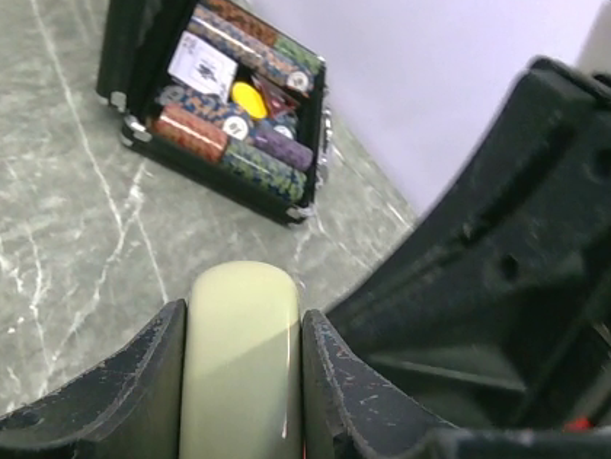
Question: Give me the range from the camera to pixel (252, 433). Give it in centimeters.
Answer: 11.8

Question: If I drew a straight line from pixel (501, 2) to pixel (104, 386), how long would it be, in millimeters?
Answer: 699

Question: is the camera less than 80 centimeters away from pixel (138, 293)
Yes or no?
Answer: yes

